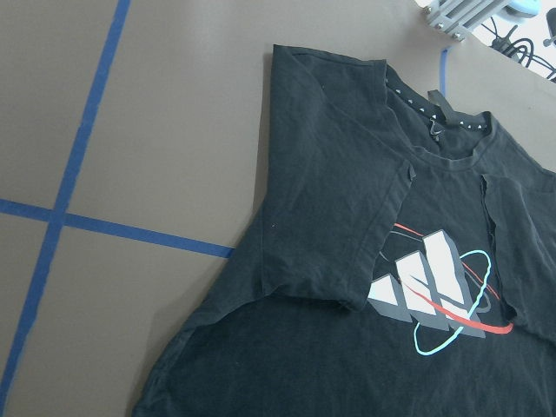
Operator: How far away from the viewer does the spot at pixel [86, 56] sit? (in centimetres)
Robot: Roughly 34.4 cm.
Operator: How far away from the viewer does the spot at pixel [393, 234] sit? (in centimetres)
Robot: Roughly 44.0 cm.
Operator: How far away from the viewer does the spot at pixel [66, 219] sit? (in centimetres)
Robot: Roughly 30.6 cm.
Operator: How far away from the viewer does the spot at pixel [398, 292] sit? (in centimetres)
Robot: Roughly 42.0 cm.
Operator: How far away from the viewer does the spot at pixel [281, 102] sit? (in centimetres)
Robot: Roughly 41.1 cm.
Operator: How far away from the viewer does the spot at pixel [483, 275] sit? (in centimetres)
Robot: Roughly 48.3 cm.
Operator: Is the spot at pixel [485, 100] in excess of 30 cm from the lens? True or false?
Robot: True
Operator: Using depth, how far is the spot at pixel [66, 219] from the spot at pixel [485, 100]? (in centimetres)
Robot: They're about 56.2 cm apart.
